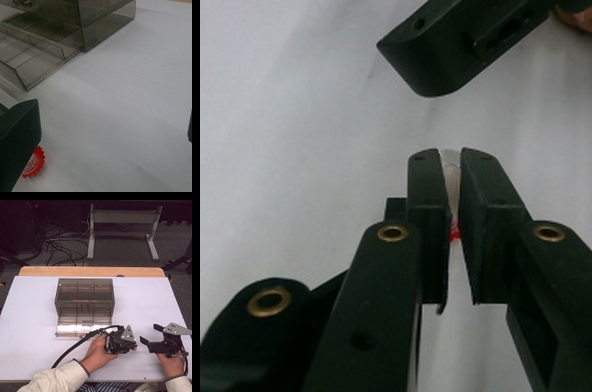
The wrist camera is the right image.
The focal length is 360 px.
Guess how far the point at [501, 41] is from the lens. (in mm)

84 mm.

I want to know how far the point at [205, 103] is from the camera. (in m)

0.170 m from the camera.

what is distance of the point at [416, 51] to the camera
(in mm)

Its depth is about 81 mm.

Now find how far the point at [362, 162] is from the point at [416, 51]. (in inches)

It's about 2.9 in.

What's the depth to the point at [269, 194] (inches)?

Roughly 5.7 in.

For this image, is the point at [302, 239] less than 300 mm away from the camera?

yes

